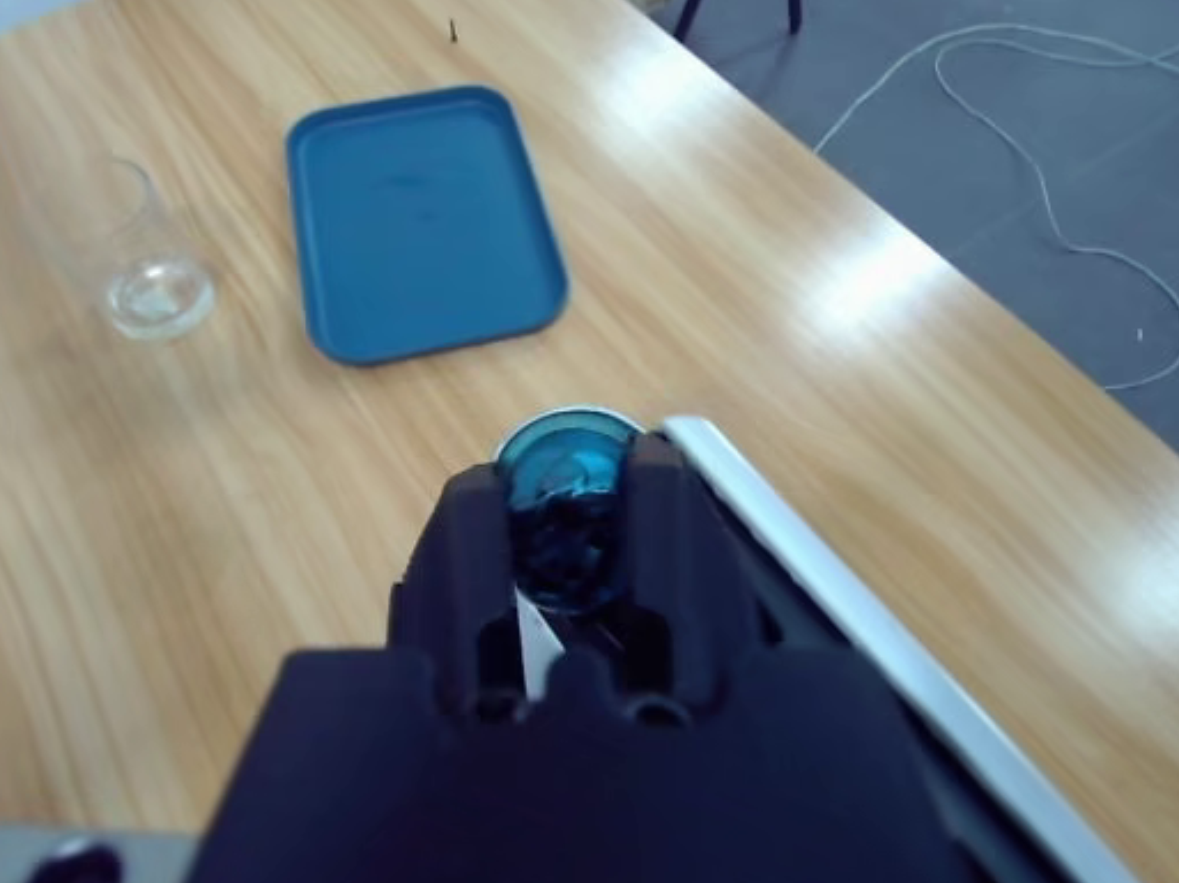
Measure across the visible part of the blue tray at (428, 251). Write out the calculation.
Real size: about 17.0 cm
Edge pixels: (300, 246), (541, 198)
Apparent size = sqrt((541 - 300)^2 + (246 - 198)^2) = 246 px
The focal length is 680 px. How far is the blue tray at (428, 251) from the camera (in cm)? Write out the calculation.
Depth = focal length * real size / apparent size = 680 * 17.0 / 246 = 47.0 cm
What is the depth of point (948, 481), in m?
0.401
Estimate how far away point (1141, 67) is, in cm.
181.2
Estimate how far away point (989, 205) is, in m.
1.568
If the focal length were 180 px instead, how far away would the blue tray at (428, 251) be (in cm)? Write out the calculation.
Depth = focal length * real size / apparent size = 180 * 17.0 / 246 = 12.4 cm
